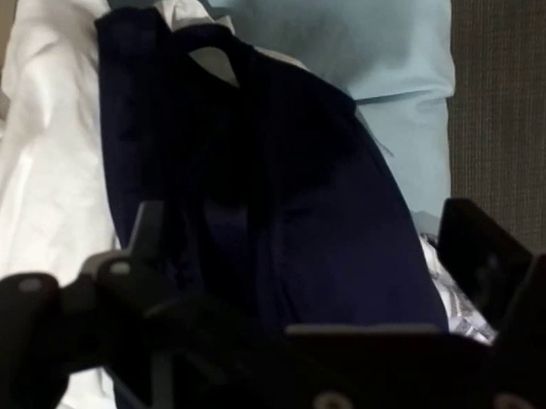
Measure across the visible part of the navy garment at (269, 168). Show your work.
Actual size ~ 15.9 cm
Edges: (105, 171), (387, 167)
Size in pixels = sqrt((387 - 105)**2 + (171 - 167)**2) = 282 px
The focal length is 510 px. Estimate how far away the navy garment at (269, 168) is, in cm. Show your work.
Depth = focal length * actual size / size in pixels = 510 * 15.9 / 282 = 28.8 cm
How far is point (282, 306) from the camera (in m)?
0.258
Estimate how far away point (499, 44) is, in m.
1.184
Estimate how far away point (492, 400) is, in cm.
7.0
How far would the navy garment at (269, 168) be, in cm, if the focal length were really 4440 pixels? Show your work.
Depth = focal length * actual size / size in pixels = 4440 * 15.9 / 282 = 250.3 cm
